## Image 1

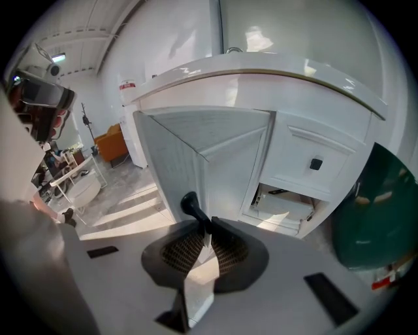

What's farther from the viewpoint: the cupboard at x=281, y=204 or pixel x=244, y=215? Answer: pixel x=244, y=215
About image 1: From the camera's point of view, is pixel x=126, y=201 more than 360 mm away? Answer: Yes.
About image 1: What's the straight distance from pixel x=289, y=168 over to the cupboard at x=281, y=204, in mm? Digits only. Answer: 199
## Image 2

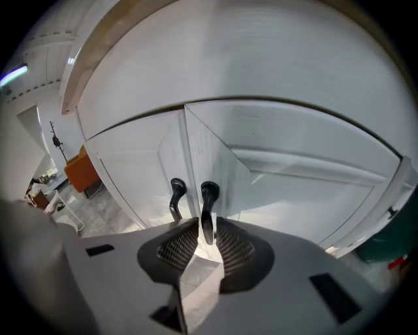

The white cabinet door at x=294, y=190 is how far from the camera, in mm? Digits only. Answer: 68
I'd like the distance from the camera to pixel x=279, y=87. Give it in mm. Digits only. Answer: 36
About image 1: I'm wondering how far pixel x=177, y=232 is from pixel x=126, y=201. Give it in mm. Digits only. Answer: 1037
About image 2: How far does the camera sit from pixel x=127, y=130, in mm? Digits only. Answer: 88
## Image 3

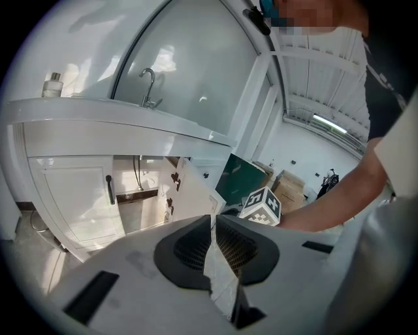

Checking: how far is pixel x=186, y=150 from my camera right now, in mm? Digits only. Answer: 395
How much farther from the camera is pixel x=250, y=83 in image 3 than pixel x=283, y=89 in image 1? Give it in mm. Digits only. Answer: 1125
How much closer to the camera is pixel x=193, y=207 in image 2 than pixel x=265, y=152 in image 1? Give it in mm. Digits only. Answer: 130
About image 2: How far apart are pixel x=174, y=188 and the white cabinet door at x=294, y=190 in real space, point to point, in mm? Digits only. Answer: 125
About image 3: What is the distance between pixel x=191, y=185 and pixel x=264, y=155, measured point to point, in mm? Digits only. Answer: 3769
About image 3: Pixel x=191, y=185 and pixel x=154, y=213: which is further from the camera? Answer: pixel x=154, y=213
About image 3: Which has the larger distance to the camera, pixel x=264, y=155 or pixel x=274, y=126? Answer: pixel x=264, y=155
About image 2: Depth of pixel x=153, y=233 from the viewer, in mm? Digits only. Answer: 62
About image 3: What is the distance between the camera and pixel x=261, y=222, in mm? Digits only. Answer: 181
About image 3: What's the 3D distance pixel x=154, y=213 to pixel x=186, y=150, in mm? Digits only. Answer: 501
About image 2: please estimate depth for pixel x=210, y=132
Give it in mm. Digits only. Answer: 80
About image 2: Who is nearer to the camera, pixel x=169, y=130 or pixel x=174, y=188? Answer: pixel x=169, y=130
